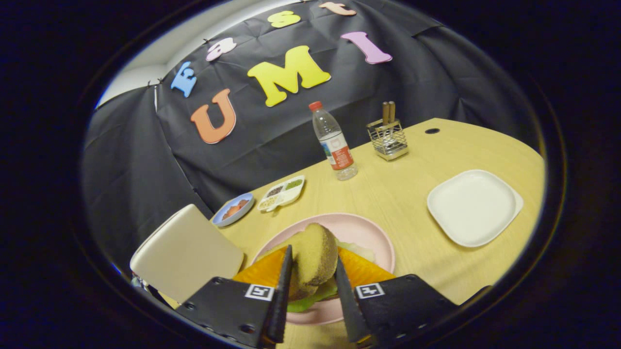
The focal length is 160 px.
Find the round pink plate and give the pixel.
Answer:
(373, 237)

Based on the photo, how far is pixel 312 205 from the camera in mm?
368

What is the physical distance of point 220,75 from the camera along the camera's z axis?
58.7 centimetres

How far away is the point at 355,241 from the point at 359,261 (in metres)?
0.09

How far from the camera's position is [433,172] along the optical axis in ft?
0.81

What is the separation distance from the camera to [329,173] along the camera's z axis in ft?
1.59

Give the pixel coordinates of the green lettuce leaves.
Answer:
[310,300]

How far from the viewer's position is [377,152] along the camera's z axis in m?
0.43

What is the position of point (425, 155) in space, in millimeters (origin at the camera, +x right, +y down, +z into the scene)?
(272, -60, 312)

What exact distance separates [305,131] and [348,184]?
45.5cm

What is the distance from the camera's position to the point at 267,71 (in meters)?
0.60

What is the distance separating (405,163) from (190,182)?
1.09 metres

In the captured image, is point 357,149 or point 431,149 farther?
point 357,149

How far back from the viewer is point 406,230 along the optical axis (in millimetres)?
178

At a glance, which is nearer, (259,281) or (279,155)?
(259,281)

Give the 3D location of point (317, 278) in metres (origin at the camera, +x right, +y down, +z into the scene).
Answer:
(0.002, 0.079, 0.085)

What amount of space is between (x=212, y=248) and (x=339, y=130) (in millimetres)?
386

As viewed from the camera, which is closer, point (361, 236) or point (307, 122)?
point (361, 236)

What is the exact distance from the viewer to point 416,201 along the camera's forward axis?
0.21 m
